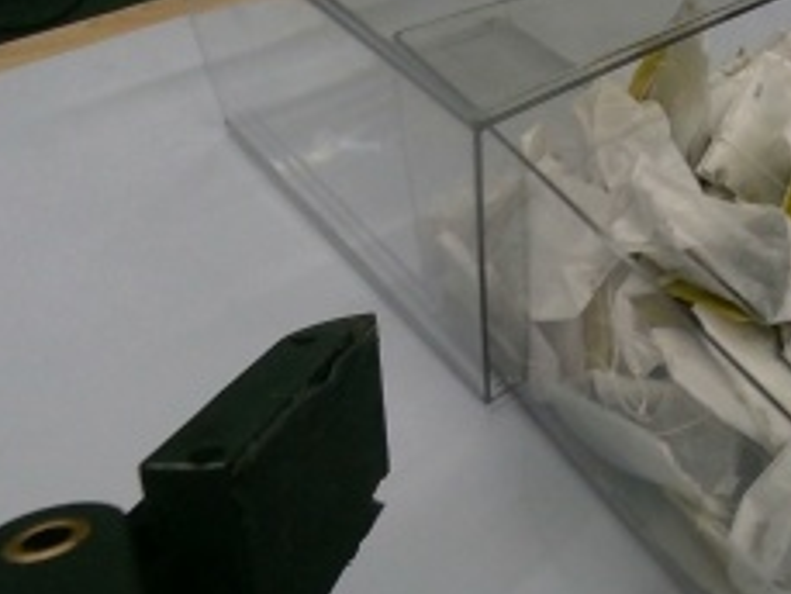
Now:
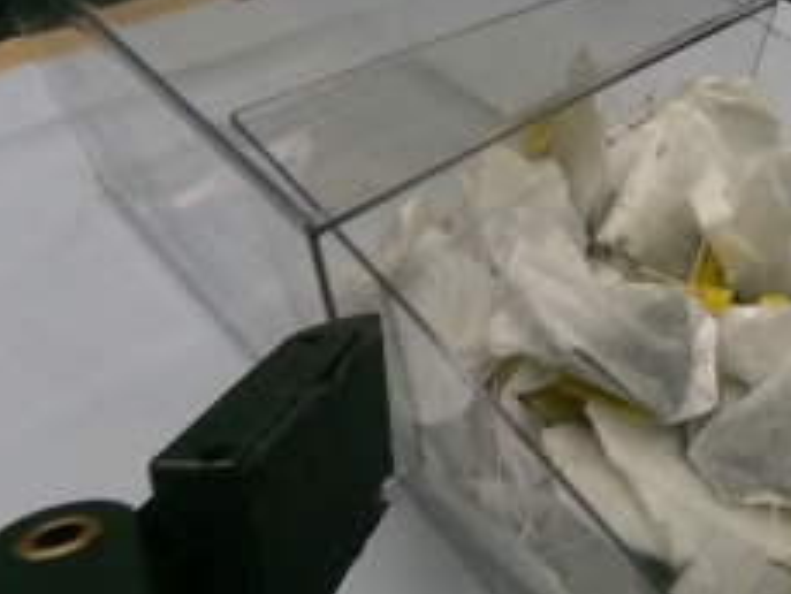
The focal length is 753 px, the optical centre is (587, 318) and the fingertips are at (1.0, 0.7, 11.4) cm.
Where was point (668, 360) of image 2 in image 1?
[770, 267]
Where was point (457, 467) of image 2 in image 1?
[570, 366]
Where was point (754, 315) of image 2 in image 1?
out of view
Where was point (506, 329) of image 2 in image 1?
[627, 231]
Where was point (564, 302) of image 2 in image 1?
[680, 208]
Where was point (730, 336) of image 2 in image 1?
out of view
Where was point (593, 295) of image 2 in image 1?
[704, 205]
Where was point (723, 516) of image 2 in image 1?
out of view
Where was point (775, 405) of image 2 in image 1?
out of view
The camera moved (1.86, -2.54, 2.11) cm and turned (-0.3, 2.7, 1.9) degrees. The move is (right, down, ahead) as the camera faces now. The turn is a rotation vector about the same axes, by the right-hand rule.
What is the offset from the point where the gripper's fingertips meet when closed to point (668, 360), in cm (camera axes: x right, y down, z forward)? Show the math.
Same point in image 1: (770, 267)
Lens distortion: small
Corrected for the turn = (770, 267) rotated by (0.3, -2.7, -1.9) degrees = (731, 258)
Shift in y = 258 - 360 = -102 px
Pixels from centre = 258 - 318 = -60 px
Depth = (focal length * move down - pixels from centre * move ahead) / shift = (753 * (-2.54) - (-60) * 2.11) / (-102) = (-1912.62 - (-126.6)) / (-102) = -1786.02 / (-102) = 17.5 cm
Right of the camera = (x - centre x) * depth / focal length = (668 - 587) * 17.5 / 753 = 1.9 cm
Down from the camera = (y - centre y) * depth / focal length = (360 - 318) * 17.5 / 753 = 1.0 cm
From the fingertips = (right, down, depth) - fingertips = (1.9, 1.0, 17.5) - (1.0, 0.7, 11.4) = (0.9, 0.3, 6.1) cm
Is that point where the fingertips would close? no
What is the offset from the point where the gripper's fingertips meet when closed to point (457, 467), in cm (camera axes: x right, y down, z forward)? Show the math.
Same point in image 1: (570, 366)
Lens distortion: small
Corrected for the turn = (570, 366) rotated by (0.3, -2.7, -1.9) degrees = (536, 363)
Shift in y = 363 - 467 = -104 px
Pixels from centre = 363 - 318 = 45 px
Depth = (focal length * move down - pixels from centre * move ahead) / shift = (753 * (-2.54) - 45 * 2.11) / (-104) = (-1912.62 - 94.95) / (-104) = -2007.57 / (-104) = 19.3 cm
Right of the camera = (x - centre x) * depth / focal length = (457 - 587) * 19.3 / 753 = -3.3 cm
Down from the camera = (y - centre y) * depth / focal length = (467 - 318) * 19.3 / 753 = 3.8 cm
From the fingertips = (right, down, depth) - fingertips = (-3.3, 3.8, 19.3) - (1.0, 0.7, 11.4) = (-4.3, 3.1, 7.9) cm
Is that point where the fingertips would close? no
